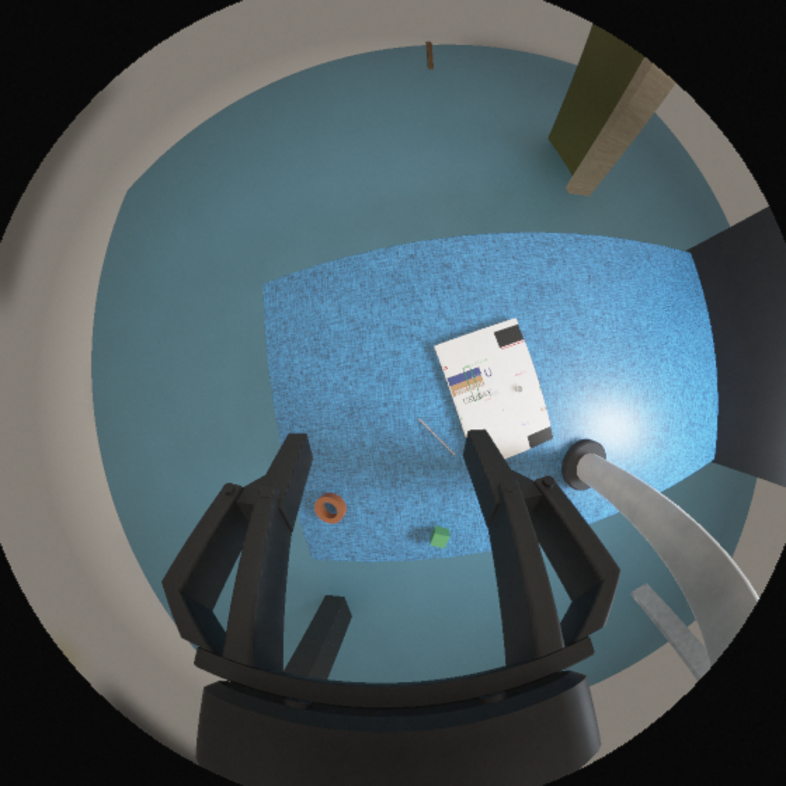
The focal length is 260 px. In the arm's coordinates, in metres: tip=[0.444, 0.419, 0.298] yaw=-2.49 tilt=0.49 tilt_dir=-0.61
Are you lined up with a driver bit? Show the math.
Driver bit: at (437, 437)
Going straight down, the gripper lands at: (417, 400)
Offset right in the picture ≈ 0.030 m
Offset up in the picture ≈ -0.057 m
Picture right, in the arm's axes = (cos(yaw), sin(yaw)) = (cos(-2.49), sin(-2.49)) = (-0.795, -0.606)
Picture up, in the arm's axes = (-sin(yaw), cos(yaw)) = (0.606, -0.795)
Move = offset right × picture right + offset up × picture up = 0.030 × (-0.795, -0.606) + (-0.057) × (0.606, -0.795) = (-0.058, 0.027) m
Target = tip + move = (0.444, 0.419) + (-0.058, 0.027) = (0.386, 0.446) m
Distance to move = √((-0.058)² + 0.027²) = 0.064 m
Lined up (within 0.02 m)? 0.064 ≥ 0.02, so no
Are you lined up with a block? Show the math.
Block: at (440, 536)
Going straight down, the gripper lands at: (417, 400)
Offset right in the picture ≈ 0.038 m
Offset up in the picture ≈ -0.221 m
Picture right, in the arm's axes = (cos(yaw), sin(yaw)) = (cos(-2.49), sin(-2.49)) = (-0.795, -0.606)
Picture up, in the arm's axes = (-sin(yaw), cos(yaw)) = (0.606, -0.795)
Move = offset right × picture right + offset up × picture up = 0.038 × (-0.795, -0.606) + (-0.221) × (0.606, -0.795) = (-0.164, 0.153) m
Target = tip + move = (0.444, 0.419) + (-0.164, 0.153) = (0.280, 0.572) m
Distance to move = √((-0.164)² + 0.153²) = 0.224 m
Lined up (within 0.02 m)? 0.224 ≥ 0.02, so no
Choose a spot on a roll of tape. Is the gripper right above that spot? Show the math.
Roll of tape: at (326, 513)
Going straight down, the gripper lands at: (417, 400)
Offset right in the picture ≈ -0.160 m
Offset up in the picture ≈ -0.199 m
Picture right, in the arm's axes = (cos(yaw), sin(yaw)) = (cos(-2.49), sin(-2.49)) = (-0.795, -0.606)
Picture up, in the arm's axes = (-sin(yaw), cos(yaw)) = (0.606, -0.795)
Move = offset right × picture right + offset up × picture up = -0.160 × (-0.795, -0.606) + (-0.199) × (0.606, -0.795) = (0.007, 0.255) m
Target = tip + move = (0.444, 0.419) + (0.007, 0.255) = (0.451, 0.674) m
Distance to move = √(0.007² + 0.255²) = 0.255 m
Lined up (within 0.02 m)? 0.255 ≥ 0.02, so no
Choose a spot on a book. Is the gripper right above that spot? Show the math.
Book: at (493, 383)
Going straight down, the gripper lands at: (417, 400)
Offset right in the picture ≈ 0.115 m
Offset up in the picture ≈ 0.023 m
Picture right, in the arm's axes = (cos(yaw), sin(yaw)) = (cos(-2.49), sin(-2.49)) = (-0.795, -0.606)
Picture up, in the arm's axes = (-sin(yaw), cos(yaw)) = (0.606, -0.795)
Move = offset right × picture right + offset up × picture up = 0.115 × (-0.795, -0.606) + 0.023 × (0.606, -0.795) = (-0.077, -0.088) m
Target = tip + move = (0.444, 0.419) + (-0.077, -0.088) = (0.367, 0.331) m
Distance to move = √((-0.077)² + (-0.088)²) = 0.117 m
Lined up (within 0.02 m)? 0.117 ≥ 0.02, so no
